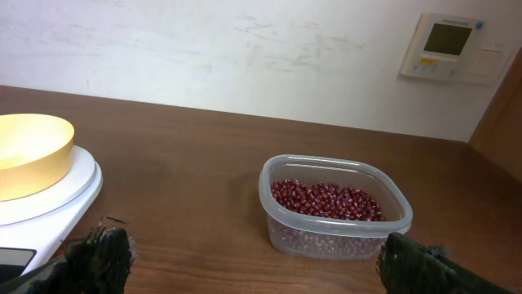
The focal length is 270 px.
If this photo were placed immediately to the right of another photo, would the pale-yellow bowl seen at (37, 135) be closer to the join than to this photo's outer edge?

yes

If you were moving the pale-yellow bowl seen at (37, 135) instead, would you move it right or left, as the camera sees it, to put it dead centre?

right

